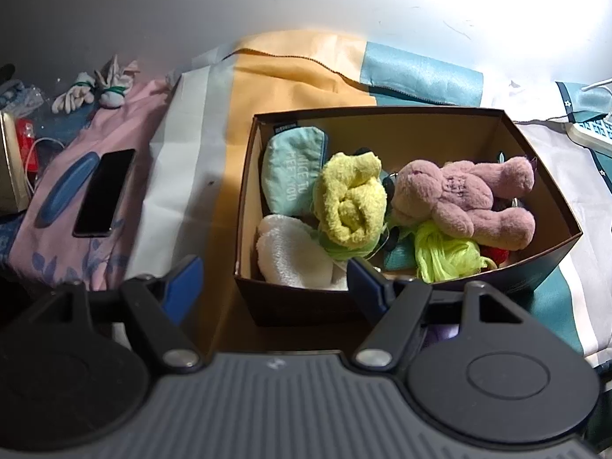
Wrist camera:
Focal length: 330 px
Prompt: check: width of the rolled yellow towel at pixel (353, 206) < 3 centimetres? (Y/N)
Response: N

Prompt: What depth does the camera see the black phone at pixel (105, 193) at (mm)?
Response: 468 millimetres

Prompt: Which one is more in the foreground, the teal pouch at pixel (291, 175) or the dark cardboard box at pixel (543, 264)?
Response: The dark cardboard box

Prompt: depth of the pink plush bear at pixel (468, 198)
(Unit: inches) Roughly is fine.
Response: 11 inches

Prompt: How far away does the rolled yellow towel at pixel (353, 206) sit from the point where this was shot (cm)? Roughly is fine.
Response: 25 centimetres

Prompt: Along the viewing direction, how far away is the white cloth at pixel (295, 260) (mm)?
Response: 273 millimetres

